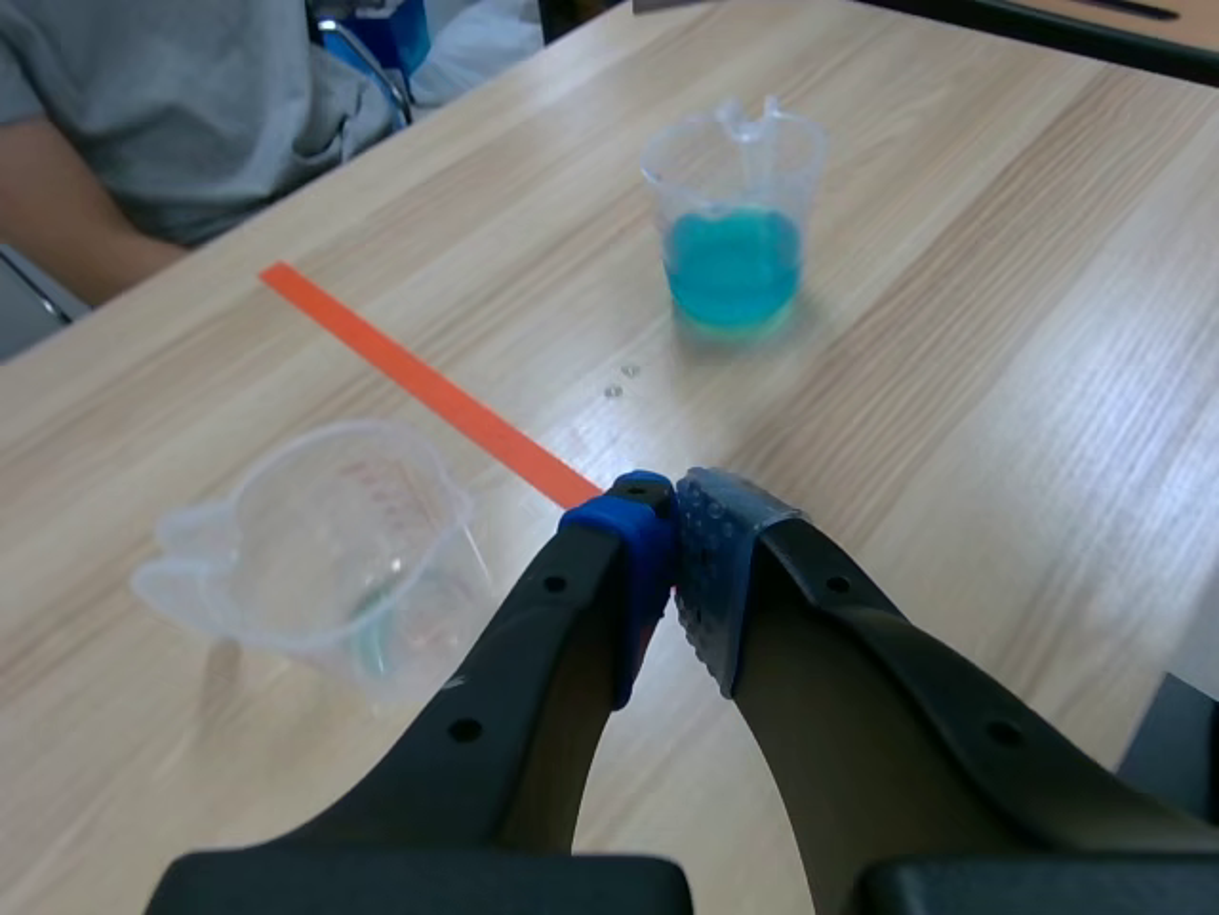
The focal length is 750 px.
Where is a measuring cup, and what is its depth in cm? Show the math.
Position in the image: (336, 563)
Endpoints: (225, 499), (489, 598)
Size in pixels = sqrt((489 - 225)^2 + (598 - 499)^2) = 282 px
Actual size ≈ 11.7 cm
Distance = focal length * actual size / size in pixels = 750 * 11.7 / 282 = 31.1 cm
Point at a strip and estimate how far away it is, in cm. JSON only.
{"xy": [477, 420], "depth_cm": 40.4}
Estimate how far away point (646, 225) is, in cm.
49.1
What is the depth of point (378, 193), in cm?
54.4
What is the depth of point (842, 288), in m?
0.44
